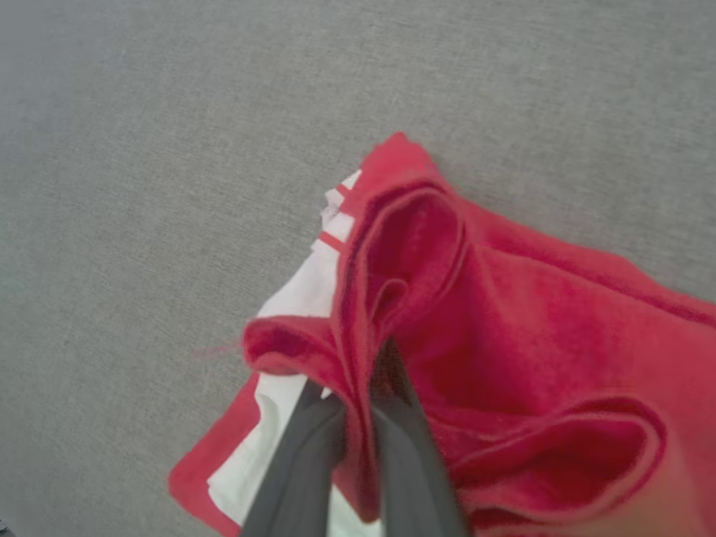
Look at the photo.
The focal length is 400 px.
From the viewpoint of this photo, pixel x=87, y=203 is 0.229 m away.
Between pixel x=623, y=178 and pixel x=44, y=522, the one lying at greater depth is pixel x=44, y=522.
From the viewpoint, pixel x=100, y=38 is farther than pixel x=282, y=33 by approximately 0.044 m.
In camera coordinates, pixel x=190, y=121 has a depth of 0.224 m.
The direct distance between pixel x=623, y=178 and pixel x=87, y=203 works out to 0.271 m.
